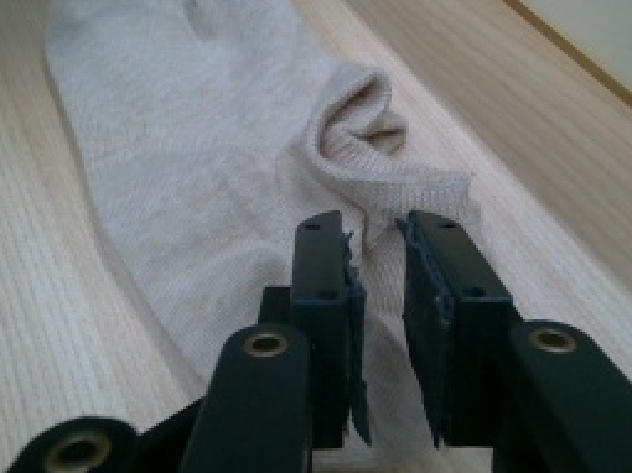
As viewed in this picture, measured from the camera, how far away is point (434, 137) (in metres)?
0.154

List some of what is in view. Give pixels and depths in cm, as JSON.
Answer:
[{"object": "sock", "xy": [214, 154], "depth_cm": 14.2}]

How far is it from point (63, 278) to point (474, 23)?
0.481 feet

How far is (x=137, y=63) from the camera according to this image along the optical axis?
16.6 cm

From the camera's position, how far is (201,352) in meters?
0.112

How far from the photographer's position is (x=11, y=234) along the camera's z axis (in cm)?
14.8

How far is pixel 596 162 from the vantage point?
14.6 cm

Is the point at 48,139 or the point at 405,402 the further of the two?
the point at 48,139

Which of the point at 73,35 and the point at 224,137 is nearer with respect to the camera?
the point at 224,137

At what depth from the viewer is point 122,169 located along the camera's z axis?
14.7 cm

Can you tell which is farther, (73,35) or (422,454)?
(73,35)

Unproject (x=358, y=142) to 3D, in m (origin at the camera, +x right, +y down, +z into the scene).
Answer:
(0.011, -0.025, 0.139)

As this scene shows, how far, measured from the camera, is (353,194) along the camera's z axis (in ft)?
0.406

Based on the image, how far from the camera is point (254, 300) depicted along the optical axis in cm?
11.5

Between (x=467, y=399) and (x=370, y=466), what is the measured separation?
0.041 metres

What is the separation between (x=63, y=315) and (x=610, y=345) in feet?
0.432

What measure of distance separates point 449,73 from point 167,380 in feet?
0.391

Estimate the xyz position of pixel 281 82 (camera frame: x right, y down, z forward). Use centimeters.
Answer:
(-1.0, -4.4, 15.4)
